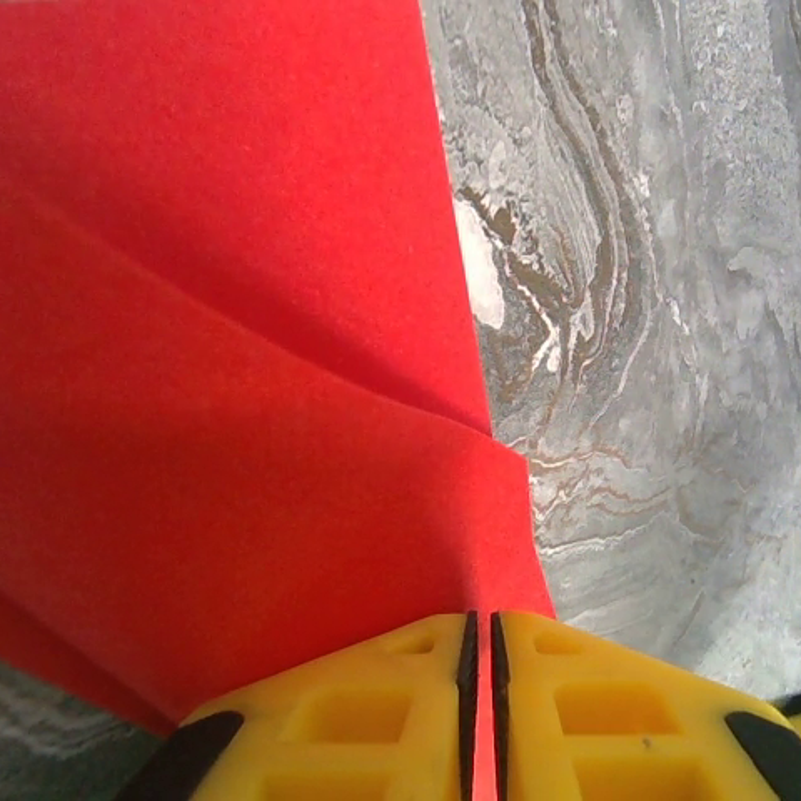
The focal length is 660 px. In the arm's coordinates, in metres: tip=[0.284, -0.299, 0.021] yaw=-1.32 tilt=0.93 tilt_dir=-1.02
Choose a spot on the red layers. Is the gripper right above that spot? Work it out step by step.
Red layers: pixel (184, 334)
Spot straight below the gripper: (436, 627)
Gap right in the image ≈ -0.035 m
Gap up in the image ≈ 0.047 m
Image right, in the arm's axes = (cos(yaw), sin(yaw)) = (cos(-1.32), sin(-1.32)) = (0.248, -0.969)
Image up, in the arm's axes = (-sin(yaw), cos(yaw)) = (0.969, 0.248)
Move = gap right × image right + gap up × image up = -0.035 × (0.248, -0.969) + 0.047 × (0.969, 0.248) = (0.037, 0.046) m
Target = tip + move = (0.284, -0.299) + (0.037, 0.046) = (0.321, -0.253) m
Length of the move = √(0.037² + 0.046²) = 0.059 m
Lined up (within 0.02 m)? 0.059 ≥ 0.02, so no
